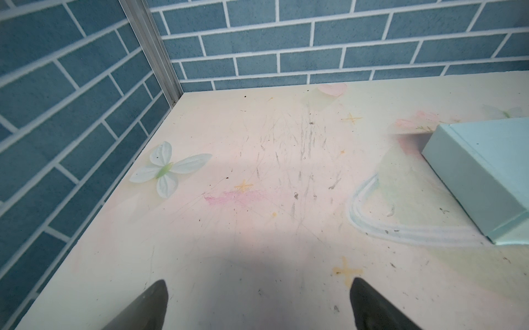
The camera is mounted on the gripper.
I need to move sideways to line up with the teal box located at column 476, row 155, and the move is 201 mm right.
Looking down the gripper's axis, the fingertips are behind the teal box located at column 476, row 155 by 96 mm.
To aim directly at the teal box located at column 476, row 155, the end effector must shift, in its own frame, up.
